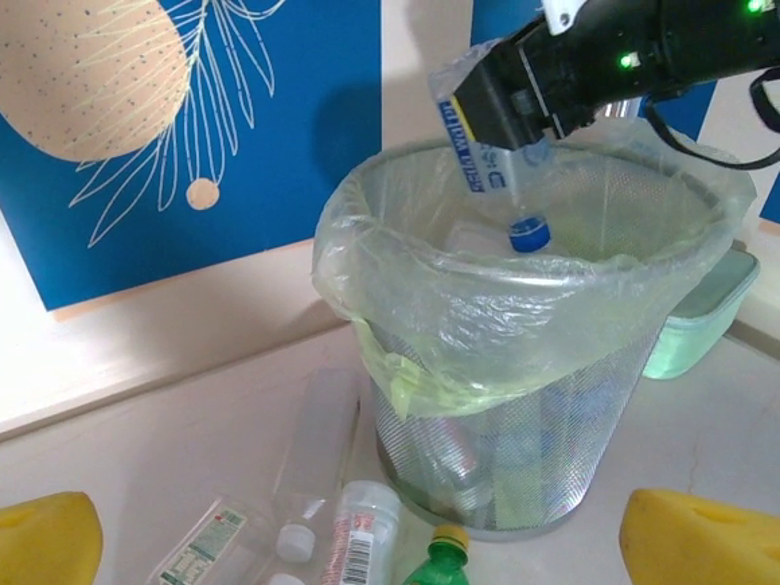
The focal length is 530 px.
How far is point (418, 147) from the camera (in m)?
0.480
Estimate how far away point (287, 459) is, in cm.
48.5
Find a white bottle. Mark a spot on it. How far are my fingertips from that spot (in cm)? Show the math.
Where the fingertips would meet: at (359, 518), depth ≈ 9.4 cm
White bottle: at (357, 577), depth ≈ 38.7 cm
Forward = object depth − fingertip depth = 38.7 − 9.4 = 29.3 cm
Right of the fingertips ≈ 0.3 cm
Down from the fingertips ≈ 15.3 cm
Straight-line distance = √(forward² + right² + down²) = √(29.3² + 0.3² + 15.3²) = 33.1 cm
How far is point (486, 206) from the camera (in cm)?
42.0
